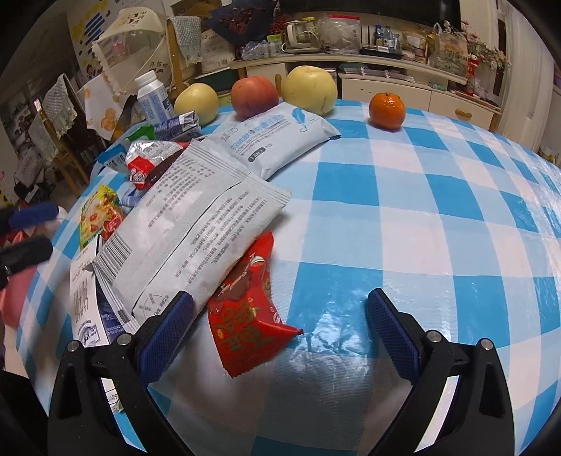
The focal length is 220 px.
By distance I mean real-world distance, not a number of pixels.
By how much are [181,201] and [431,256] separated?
0.569ft

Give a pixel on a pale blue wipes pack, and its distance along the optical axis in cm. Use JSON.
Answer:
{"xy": [281, 140], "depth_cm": 19.8}

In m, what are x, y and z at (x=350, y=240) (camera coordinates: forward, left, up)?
(0.144, -0.047, -0.006)

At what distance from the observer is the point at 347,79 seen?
36.78 inches

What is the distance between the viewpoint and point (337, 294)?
123mm

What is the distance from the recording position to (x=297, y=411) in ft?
0.275

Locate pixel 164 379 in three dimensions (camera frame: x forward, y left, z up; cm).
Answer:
(9.8, 7.5, -9.4)

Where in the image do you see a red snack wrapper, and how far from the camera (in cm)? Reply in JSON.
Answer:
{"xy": [245, 316], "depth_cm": 9.8}

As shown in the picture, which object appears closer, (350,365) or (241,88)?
(350,365)

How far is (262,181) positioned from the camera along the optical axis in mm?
147

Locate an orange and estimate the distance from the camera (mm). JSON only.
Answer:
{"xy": [386, 109], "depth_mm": 215}

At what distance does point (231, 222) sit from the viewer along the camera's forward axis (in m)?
0.128

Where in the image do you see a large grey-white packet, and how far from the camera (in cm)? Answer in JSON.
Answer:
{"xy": [196, 232], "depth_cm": 12.4}

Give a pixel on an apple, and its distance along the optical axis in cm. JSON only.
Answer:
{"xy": [254, 95], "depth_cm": 26.4}

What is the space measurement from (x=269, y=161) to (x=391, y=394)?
0.650ft

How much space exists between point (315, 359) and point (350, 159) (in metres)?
0.179

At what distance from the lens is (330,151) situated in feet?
0.700

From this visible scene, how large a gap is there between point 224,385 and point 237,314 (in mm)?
47

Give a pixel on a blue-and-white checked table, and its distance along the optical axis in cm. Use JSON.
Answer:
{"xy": [403, 218], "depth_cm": 14.9}

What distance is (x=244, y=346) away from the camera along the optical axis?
0.314ft

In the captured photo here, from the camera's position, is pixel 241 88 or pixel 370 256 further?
pixel 241 88

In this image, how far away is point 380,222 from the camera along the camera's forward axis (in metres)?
0.150

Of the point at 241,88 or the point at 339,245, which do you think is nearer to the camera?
the point at 339,245
